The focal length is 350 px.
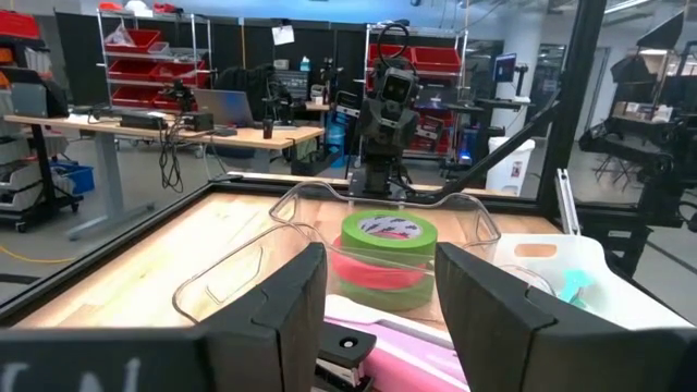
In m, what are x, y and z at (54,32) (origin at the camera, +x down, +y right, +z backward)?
(-2.118, -3.754, -4.423)

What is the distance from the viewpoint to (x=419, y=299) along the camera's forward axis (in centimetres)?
42.0

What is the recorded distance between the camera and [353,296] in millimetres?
416

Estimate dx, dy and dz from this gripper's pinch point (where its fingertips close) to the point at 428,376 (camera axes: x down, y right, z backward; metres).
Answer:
(0.122, 0.051, -0.171)

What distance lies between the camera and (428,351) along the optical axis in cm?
30.9

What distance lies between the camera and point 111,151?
2510 mm

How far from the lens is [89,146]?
3.283 meters

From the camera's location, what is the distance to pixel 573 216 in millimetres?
673

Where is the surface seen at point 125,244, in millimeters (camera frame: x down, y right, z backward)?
(67, -333, -517)

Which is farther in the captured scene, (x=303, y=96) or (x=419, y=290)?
(x=303, y=96)

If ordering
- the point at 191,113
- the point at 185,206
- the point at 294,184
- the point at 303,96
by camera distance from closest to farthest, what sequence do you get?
the point at 185,206 < the point at 294,184 < the point at 191,113 < the point at 303,96

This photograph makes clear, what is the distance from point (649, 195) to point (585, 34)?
1.236 ft

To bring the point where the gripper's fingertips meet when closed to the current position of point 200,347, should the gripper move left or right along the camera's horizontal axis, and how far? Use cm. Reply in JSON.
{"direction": "left", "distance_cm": 2.5}

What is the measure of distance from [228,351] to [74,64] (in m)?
6.023

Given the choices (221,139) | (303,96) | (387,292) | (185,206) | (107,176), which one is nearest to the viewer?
(387,292)

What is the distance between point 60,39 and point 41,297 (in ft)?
18.711

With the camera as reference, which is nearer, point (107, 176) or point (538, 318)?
point (538, 318)

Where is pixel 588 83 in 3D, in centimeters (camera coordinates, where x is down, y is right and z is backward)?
(-22.0, 45.0, -66.3)

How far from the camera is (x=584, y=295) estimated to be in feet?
1.441

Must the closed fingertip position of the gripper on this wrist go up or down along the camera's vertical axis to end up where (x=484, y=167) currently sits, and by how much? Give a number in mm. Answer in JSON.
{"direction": "up", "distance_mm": 86}

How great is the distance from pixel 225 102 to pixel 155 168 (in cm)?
220.1

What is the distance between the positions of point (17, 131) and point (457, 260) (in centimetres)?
319.2

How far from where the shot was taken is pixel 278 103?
7.328 feet

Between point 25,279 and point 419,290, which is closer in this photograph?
point 419,290

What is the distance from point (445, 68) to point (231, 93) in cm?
323.1

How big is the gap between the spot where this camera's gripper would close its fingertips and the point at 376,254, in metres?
0.291

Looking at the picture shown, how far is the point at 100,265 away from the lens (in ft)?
1.514
